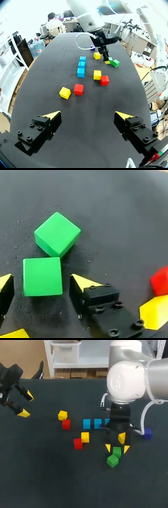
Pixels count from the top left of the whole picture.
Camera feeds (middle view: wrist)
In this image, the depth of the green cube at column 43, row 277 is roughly 9.3 centimetres.
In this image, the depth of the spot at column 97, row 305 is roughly 7.5 centimetres.
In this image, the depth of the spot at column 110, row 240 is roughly 15.5 centimetres.
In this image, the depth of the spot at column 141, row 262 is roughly 15.9 centimetres.
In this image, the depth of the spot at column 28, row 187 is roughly 14.8 centimetres.
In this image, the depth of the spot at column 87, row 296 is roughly 7.4 centimetres.
